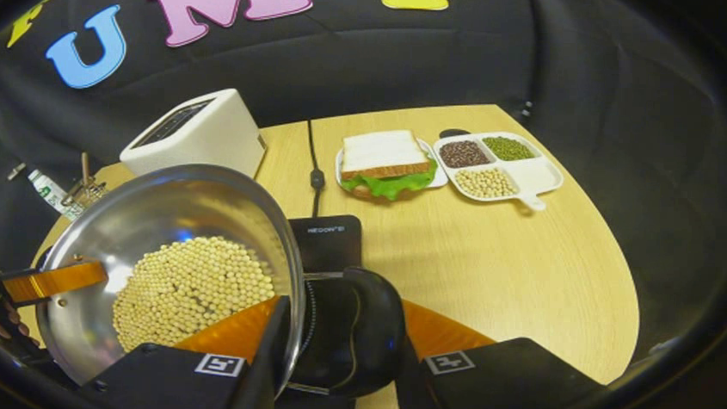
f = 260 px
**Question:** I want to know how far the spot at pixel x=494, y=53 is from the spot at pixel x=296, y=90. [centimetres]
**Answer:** Around 51.5 cm.

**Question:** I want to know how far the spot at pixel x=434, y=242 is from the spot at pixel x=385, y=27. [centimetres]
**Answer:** Around 49.8 cm.

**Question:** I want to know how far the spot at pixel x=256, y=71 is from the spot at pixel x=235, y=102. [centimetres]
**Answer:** Around 24.1 cm.

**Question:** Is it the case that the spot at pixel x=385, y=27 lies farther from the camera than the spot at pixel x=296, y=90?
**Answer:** No

